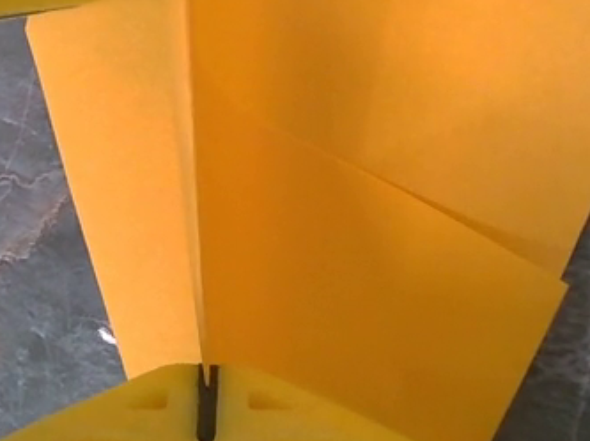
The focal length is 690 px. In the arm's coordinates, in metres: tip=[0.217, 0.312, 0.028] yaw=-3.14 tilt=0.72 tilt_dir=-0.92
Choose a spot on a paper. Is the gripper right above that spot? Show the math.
Paper: pixel (401, 39)
Going straight down, the gripper lands at: (256, 379)
Offset right in the picture ≈ 0.023 m
Offset up in the picture ≈ 0.049 m
Picture right, in the arm's axes = (cos(yaw), sin(yaw)) = (cos(-3.14), sin(-3.14)) = (-1.000, -0.002)
Picture up, in the arm's axes = (-sin(yaw), cos(yaw)) = (0.002, -1.000)
Move = offset right × picture right + offset up × picture up = 0.023 × (-1.000, -0.002) + 0.049 × (0.002, -1.000) = (-0.023, -0.049) m
Goal = tip + move = (0.217, 0.312) + (-0.023, -0.049) = (0.194, 0.263) m
Length of the move = √((-0.023)² + (-0.049)²) = 0.054 m
Lined up (within 0.02 m)? 0.054 ≥ 0.02, so no
